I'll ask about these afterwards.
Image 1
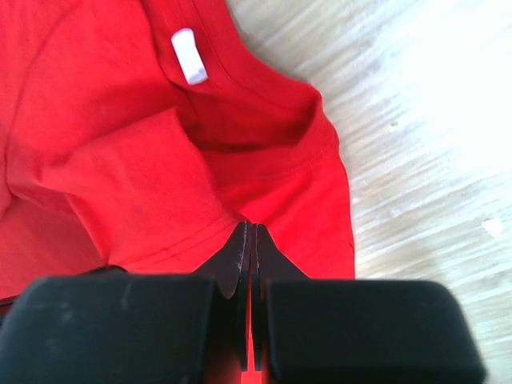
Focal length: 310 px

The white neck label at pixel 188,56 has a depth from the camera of 17.1 cm.
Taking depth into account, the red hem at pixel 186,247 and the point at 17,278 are 23.7 cm apart.
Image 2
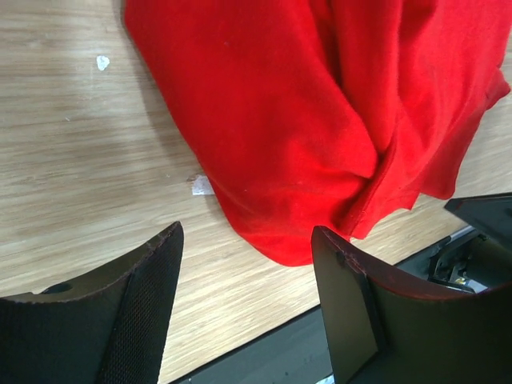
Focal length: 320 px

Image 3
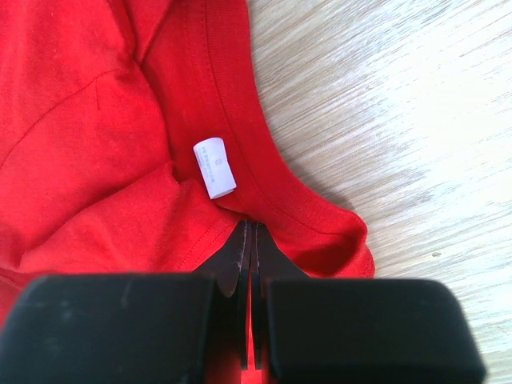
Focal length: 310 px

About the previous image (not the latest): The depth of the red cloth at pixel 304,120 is 14.2 cm.
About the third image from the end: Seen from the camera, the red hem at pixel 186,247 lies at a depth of 20.6 cm.
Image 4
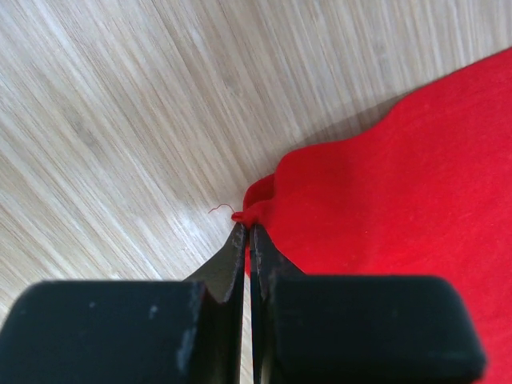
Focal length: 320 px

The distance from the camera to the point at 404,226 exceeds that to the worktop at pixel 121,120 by 4.2 cm.
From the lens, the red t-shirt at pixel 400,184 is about 17.2 cm away.
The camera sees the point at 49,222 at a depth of 15.3 cm.
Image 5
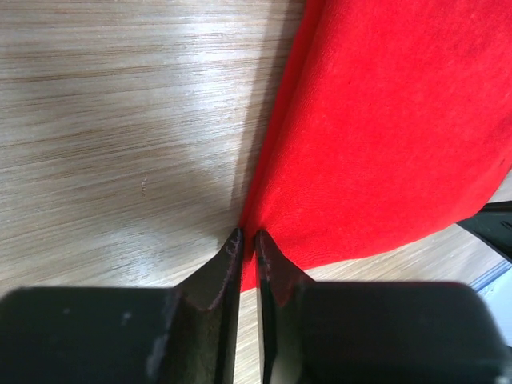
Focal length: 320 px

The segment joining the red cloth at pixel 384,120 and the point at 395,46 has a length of 3.4 cm.
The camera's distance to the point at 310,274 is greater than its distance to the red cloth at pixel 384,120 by 6.3 cm.
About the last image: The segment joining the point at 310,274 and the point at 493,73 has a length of 16.0 cm.
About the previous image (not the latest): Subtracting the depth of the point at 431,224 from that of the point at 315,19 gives -4.9 cm.
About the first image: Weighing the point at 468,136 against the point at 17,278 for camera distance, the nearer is the point at 468,136.
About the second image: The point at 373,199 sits 18.2 cm from the camera.
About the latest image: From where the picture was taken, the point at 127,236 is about 11.9 cm away.
